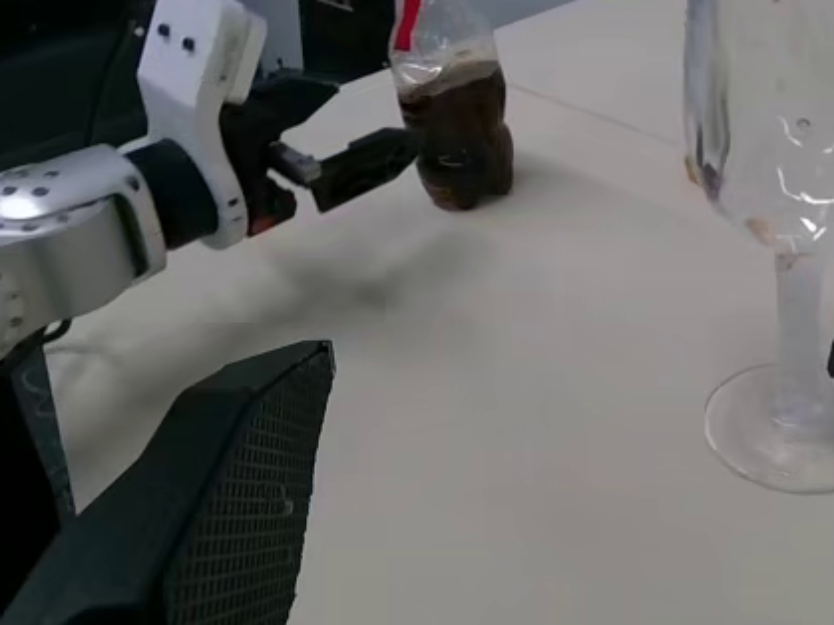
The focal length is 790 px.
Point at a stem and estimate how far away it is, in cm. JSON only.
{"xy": [799, 295], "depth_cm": 26.6}
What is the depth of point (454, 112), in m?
0.46
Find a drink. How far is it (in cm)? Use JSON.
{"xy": [454, 110], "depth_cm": 45.8}
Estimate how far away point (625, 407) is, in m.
0.33
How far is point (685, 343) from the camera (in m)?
0.36
